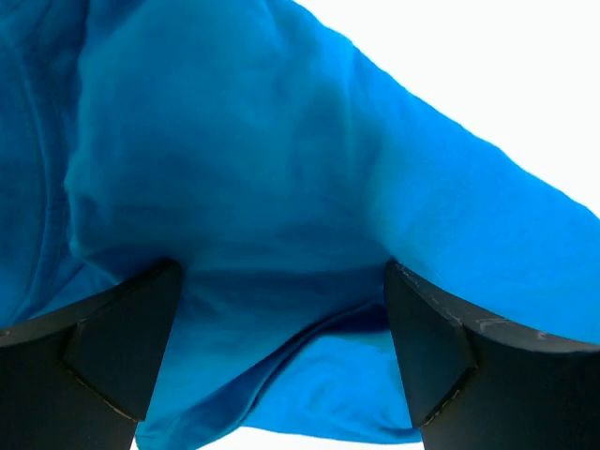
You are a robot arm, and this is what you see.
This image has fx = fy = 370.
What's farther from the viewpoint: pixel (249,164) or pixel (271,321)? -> That would be pixel (271,321).
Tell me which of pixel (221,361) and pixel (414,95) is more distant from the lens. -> Pixel (221,361).
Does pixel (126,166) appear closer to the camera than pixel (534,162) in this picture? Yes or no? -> yes
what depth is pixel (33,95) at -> Estimated at 10.2 cm.
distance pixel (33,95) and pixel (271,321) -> The distance is about 11.6 cm.
